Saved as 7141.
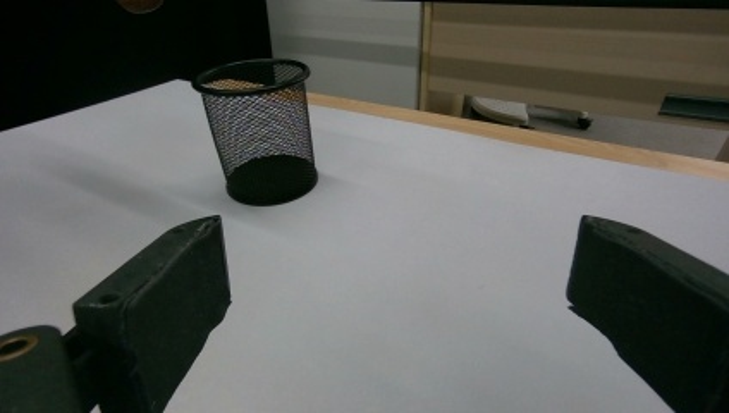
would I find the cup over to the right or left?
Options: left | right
left
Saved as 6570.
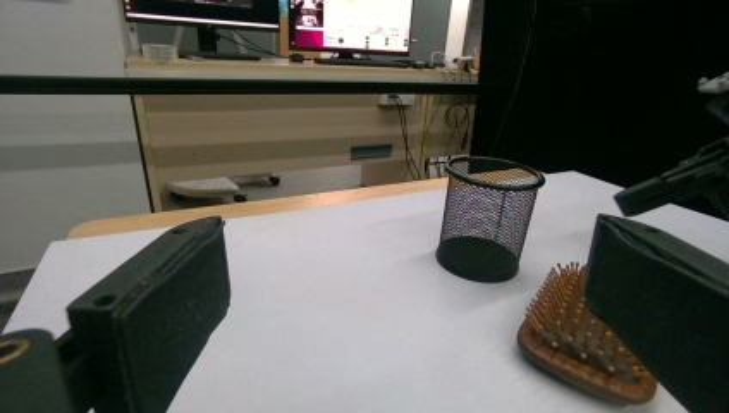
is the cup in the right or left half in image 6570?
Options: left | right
right
